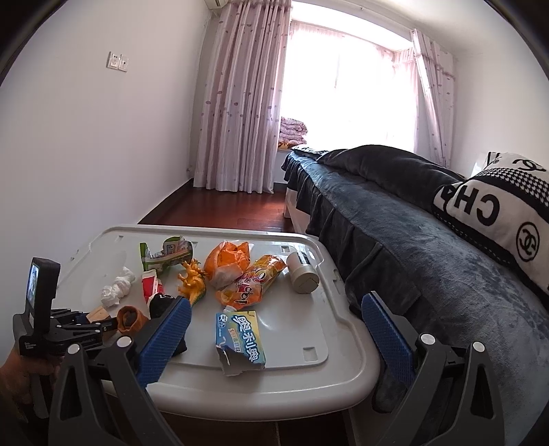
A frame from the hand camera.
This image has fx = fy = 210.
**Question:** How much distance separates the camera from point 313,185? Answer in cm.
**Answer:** Roughly 72.7 centimetres

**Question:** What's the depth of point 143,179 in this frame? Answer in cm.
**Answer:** Roughly 106.9 centimetres

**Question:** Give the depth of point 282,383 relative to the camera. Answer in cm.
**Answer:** Roughly 22.0 centimetres

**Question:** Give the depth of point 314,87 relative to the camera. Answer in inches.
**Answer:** Roughly 74.8 inches

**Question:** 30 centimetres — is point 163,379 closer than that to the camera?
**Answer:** Yes

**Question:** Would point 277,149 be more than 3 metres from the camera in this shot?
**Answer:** No

